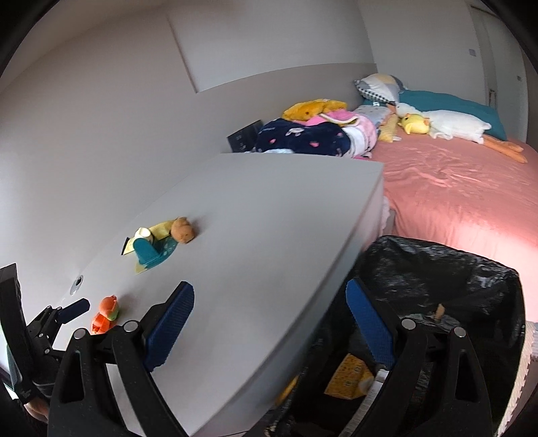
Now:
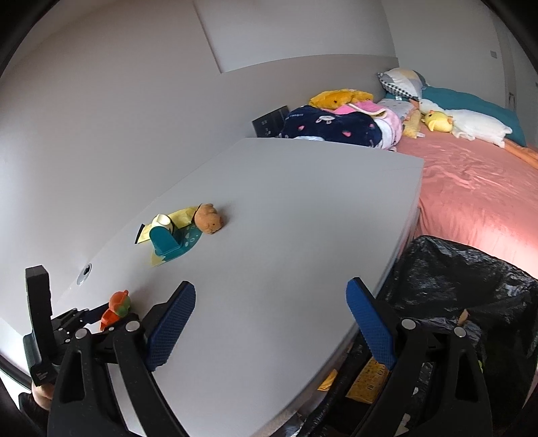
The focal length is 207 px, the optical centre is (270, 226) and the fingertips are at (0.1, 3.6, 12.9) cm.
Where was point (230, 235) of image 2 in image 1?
[201, 244]
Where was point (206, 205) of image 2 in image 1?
[181, 218]
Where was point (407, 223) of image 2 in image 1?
[365, 226]
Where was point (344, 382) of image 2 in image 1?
[306, 375]
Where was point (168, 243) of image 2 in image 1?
[149, 253]
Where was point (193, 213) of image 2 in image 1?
[170, 225]
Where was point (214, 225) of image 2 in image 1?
[187, 235]
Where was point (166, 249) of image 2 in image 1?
[148, 259]
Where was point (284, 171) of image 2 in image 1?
[251, 185]
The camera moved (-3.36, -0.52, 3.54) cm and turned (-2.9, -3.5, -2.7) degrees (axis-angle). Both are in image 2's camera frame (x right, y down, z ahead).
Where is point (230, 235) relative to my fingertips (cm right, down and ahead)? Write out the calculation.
Same point in image 1: (201, 244)
Lens distortion: too large to triangulate
Depth by eye ≈ 27.2 cm
Right of the camera = (x - centre x) × depth / focal length = (230 - 270) × 27.2 / 207 = -5.3 cm
Down from the camera = (y - centre y) × depth / focal length = (235 - 226) × 27.2 / 207 = 1.2 cm
From the fingertips = (right, down, depth) - fingertips = (-5.3, 1.2, 27.2) - (0.1, 3.6, 12.9) = (-5.4, -2.4, 14.3) cm
Is that point where the fingertips would close? no
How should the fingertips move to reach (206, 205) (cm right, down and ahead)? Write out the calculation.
Same point in image 1: (181, 218)
Lens distortion: too large to triangulate
Depth by eye ≈ 29.0 cm
Right of the camera ≈ -9.3 cm
Down from the camera ≈ -3.0 cm
From the fingertips = (right, down, depth) - fingertips = (-9.3, -3.0, 29.0) - (0.1, 3.6, 12.9) = (-9.4, -6.6, 16.1) cm
Is that point where the fingertips would close? no
